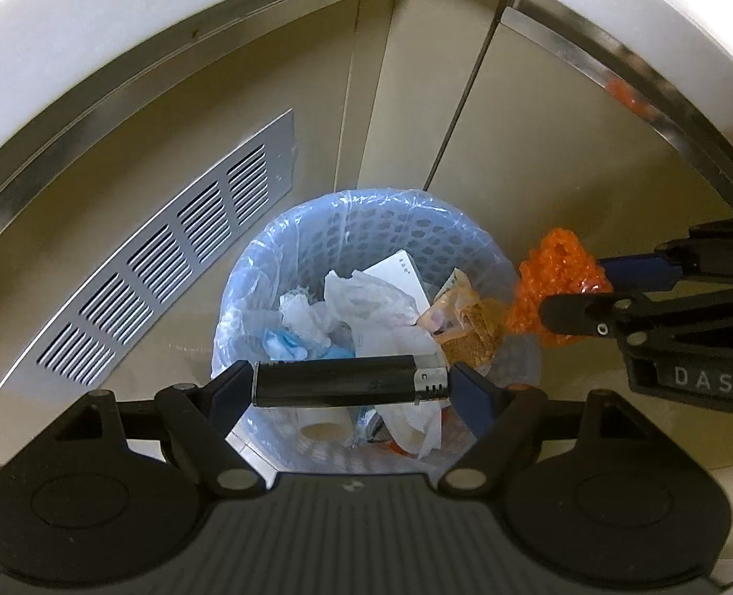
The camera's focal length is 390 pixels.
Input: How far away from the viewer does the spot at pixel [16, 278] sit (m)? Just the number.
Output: 0.113
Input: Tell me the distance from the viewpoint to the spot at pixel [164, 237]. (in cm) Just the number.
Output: 19.1
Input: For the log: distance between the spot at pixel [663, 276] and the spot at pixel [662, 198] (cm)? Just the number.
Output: 9.3
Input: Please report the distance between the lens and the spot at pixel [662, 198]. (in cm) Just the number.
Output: 19.3
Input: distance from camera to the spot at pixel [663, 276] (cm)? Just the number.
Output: 14.1
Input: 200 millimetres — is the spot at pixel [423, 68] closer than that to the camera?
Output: No.
